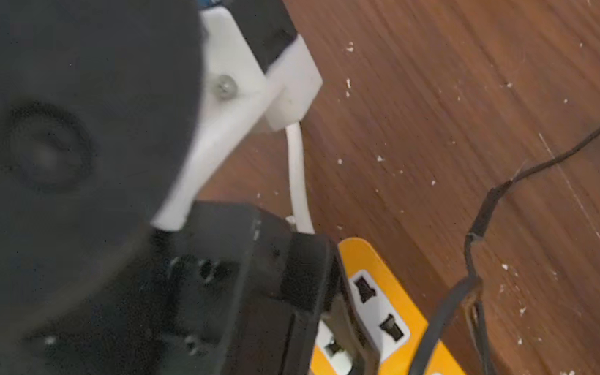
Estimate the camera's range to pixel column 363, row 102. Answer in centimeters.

Roughly 25.7cm.

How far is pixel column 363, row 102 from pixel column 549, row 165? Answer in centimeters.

Roughly 9.9cm.

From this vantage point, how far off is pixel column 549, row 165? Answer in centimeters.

Roughly 22.6cm.

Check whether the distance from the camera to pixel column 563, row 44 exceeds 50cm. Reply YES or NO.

NO.

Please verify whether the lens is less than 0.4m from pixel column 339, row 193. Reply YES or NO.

YES.

